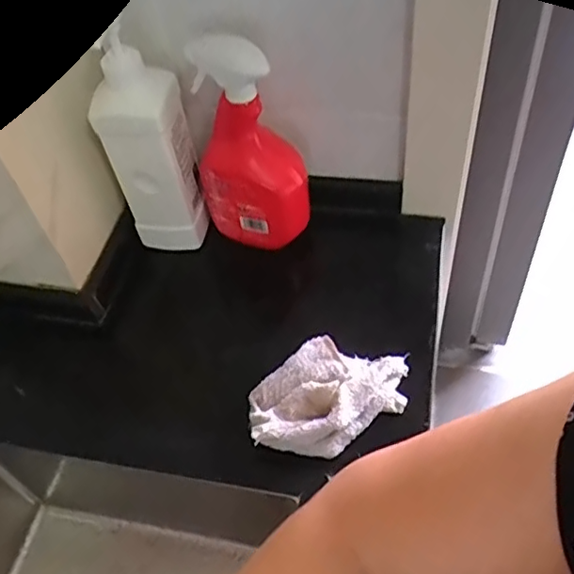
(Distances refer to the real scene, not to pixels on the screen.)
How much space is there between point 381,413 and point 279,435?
0.347 ft

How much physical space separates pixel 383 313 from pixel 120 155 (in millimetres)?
353

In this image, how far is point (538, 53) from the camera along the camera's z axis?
86.6cm

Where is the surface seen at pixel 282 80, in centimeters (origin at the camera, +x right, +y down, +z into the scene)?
(-0.5, -22.4, 66.0)

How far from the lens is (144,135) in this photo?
61.6 centimetres

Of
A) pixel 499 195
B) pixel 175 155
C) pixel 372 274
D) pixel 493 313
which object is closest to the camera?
pixel 175 155

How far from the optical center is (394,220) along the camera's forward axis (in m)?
0.727

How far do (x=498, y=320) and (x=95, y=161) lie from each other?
36.99 inches

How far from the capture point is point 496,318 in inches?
51.23

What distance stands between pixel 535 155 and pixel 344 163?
405mm

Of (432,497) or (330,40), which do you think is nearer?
(432,497)

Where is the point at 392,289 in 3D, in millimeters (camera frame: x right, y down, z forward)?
(127, 3, 734)

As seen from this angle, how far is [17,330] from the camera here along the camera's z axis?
2.277ft

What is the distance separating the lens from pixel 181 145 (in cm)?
66.0

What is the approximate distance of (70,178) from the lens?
0.637m

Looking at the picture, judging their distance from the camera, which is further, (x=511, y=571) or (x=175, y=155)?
(x=175, y=155)

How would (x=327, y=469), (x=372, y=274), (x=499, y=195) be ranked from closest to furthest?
1. (x=327, y=469)
2. (x=372, y=274)
3. (x=499, y=195)

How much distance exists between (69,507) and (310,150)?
517 millimetres

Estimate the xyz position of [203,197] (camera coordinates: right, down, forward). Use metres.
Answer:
(-0.098, -0.105, 0.716)

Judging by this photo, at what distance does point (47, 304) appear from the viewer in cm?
68.3

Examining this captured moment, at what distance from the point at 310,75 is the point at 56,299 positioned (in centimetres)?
36.7

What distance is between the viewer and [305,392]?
581 mm

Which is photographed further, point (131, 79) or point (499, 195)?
point (499, 195)
